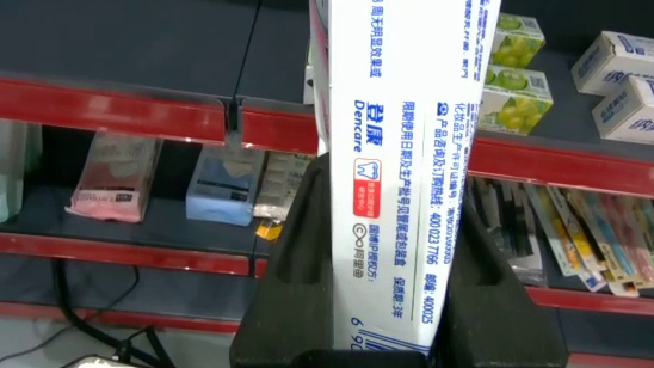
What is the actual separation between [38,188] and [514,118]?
0.82m

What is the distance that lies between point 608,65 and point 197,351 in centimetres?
112.1

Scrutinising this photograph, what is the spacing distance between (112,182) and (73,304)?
0.52m

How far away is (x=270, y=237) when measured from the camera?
735mm

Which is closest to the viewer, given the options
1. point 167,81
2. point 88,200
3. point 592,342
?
point 167,81

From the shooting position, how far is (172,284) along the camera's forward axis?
1.08 meters

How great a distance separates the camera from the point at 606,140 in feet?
1.25

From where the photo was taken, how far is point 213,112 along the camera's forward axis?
36.0cm

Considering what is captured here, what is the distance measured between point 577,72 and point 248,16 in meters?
0.37

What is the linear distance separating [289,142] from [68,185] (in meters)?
0.60

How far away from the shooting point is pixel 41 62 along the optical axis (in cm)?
36.2

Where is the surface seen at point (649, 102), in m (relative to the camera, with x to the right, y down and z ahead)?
(0.295, -0.075, 0.343)

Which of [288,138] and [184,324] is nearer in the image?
[288,138]

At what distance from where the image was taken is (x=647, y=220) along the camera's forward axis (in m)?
0.81

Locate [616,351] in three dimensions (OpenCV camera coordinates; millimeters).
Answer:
(794, 461, 1040)

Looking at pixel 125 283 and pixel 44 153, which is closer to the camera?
pixel 44 153

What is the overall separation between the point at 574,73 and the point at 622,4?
0.647 ft

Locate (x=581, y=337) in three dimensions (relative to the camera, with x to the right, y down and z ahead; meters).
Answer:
(0.705, 0.425, 1.053)

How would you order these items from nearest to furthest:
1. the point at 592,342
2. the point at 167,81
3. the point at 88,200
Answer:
the point at 167,81 < the point at 88,200 < the point at 592,342

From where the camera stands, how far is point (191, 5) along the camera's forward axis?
427 millimetres

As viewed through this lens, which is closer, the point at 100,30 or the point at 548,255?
the point at 100,30

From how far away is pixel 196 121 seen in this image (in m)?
0.37

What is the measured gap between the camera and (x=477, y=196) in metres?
0.77
